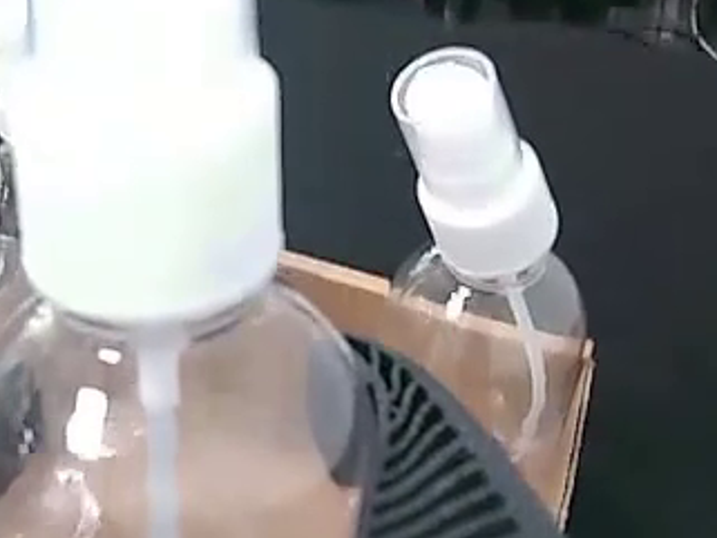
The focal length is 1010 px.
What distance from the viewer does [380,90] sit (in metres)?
0.398

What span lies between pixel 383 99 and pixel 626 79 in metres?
0.091

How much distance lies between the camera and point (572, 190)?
0.354 meters

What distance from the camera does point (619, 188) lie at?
35.6 centimetres

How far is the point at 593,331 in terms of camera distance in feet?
1.037

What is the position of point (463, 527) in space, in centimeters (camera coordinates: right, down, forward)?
(0.9, 2.3, 9.7)

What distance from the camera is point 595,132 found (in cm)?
37.3

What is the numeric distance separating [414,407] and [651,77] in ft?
1.038

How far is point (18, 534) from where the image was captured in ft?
0.339

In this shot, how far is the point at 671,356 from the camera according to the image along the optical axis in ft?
1.019

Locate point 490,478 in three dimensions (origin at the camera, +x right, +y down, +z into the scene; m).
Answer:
(0.012, 0.020, 0.102)

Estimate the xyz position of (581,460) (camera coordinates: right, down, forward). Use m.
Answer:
(0.059, 0.051, 0.288)

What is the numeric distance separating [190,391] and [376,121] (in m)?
0.290

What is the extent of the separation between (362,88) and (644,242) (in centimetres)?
12.3

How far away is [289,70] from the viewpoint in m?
0.408

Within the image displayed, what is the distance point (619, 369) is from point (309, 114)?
150mm

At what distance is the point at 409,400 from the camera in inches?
4.42

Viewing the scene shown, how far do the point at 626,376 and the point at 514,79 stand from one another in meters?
0.135
